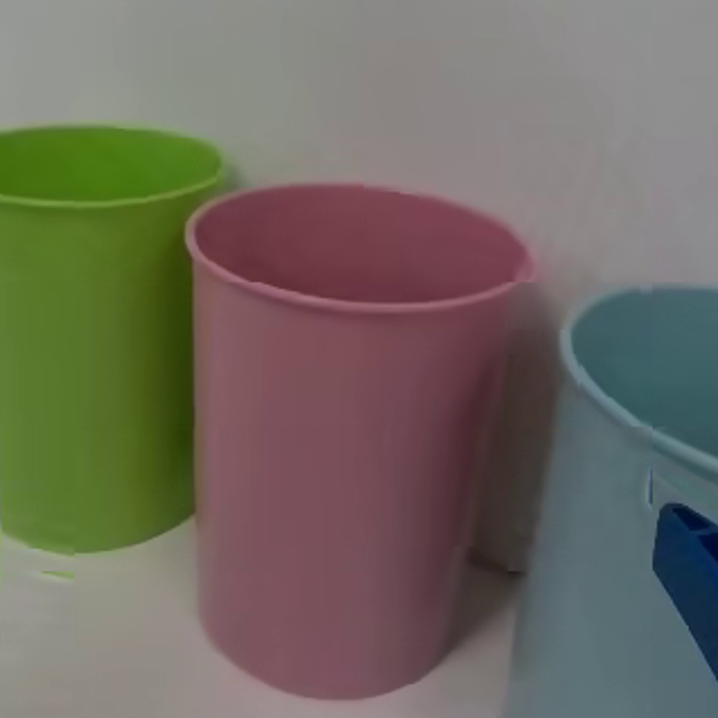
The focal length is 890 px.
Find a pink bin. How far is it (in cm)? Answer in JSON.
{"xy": [353, 441], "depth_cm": 38.0}
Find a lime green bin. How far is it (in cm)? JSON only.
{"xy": [82, 328], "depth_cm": 46.9}
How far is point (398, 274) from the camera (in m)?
0.497
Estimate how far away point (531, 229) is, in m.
0.462
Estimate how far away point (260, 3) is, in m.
0.512
